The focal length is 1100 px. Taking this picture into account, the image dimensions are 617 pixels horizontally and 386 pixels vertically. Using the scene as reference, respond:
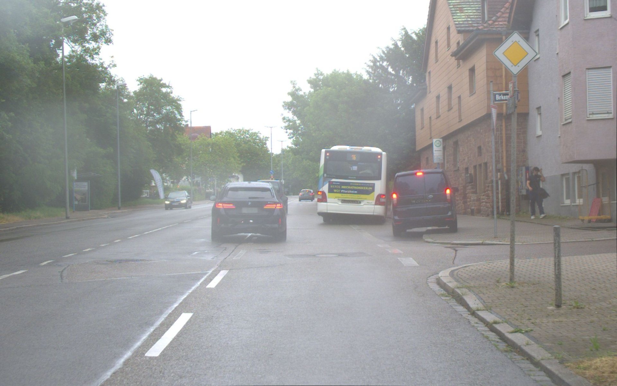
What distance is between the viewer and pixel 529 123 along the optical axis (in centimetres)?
4136

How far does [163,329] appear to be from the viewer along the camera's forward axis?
11050mm

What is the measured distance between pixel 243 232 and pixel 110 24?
165 feet

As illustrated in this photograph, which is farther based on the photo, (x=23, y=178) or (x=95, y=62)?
(x=95, y=62)

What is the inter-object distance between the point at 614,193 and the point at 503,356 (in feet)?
78.6

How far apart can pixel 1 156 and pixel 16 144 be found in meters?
6.94

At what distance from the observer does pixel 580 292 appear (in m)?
13.4

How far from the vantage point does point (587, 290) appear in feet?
44.9

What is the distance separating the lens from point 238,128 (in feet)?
87.5

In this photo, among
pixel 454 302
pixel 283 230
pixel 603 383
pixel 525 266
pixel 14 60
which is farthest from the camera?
pixel 14 60

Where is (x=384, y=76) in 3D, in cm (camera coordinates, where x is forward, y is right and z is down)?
(6663, 475, -674)

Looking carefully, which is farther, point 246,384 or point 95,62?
point 95,62

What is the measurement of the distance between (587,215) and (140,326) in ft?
83.8

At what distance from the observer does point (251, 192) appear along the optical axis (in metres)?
26.7

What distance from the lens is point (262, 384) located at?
813 centimetres

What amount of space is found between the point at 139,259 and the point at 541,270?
7656 mm

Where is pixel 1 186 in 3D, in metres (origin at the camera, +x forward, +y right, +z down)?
(60.89, -16.84, -0.17)

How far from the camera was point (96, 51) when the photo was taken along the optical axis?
77833 mm

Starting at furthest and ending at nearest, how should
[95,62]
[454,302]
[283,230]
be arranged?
[95,62] > [283,230] > [454,302]

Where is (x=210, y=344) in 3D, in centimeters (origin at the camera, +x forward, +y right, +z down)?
(1014, -88, 142)

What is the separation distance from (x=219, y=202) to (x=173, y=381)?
1845 centimetres

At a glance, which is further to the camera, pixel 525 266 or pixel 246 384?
pixel 525 266

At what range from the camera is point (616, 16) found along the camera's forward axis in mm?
30017
